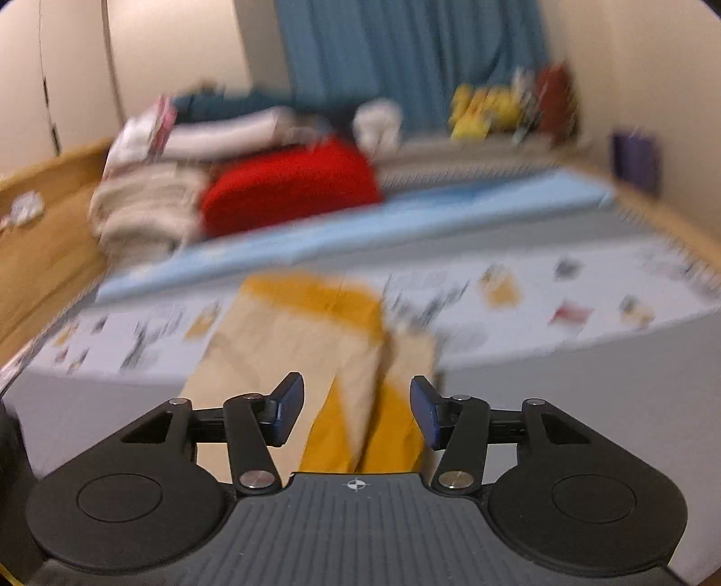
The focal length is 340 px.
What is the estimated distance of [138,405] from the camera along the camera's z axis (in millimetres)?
479

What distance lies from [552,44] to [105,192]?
7.031ft

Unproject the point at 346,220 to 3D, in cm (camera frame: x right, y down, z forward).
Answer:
(-3.1, -23.6, 94.4)

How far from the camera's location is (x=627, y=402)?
307mm

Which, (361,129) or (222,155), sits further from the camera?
(361,129)

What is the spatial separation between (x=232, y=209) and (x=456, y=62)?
1.674 metres

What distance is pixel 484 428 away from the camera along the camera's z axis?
0.075 meters

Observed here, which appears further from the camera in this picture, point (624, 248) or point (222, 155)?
point (222, 155)

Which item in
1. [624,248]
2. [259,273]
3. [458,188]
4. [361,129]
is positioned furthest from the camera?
[361,129]

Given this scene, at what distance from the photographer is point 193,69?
1193 mm

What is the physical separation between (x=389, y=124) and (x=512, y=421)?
5.017 feet

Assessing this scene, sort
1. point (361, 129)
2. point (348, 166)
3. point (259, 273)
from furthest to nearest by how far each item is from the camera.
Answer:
point (361, 129) > point (348, 166) > point (259, 273)

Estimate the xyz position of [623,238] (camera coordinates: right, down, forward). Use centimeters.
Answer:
(66.1, -16.2, 63.4)

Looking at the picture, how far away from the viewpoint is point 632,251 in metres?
0.577

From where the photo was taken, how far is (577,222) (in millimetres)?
746

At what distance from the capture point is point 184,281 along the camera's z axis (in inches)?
35.38

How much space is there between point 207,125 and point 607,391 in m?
1.338

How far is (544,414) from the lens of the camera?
7.9 centimetres

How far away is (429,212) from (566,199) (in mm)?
422

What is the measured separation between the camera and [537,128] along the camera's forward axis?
1265 millimetres

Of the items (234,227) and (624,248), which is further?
(234,227)

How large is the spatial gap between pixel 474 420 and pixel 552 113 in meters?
1.601

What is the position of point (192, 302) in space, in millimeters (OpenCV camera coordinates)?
(-410, -2, 771)
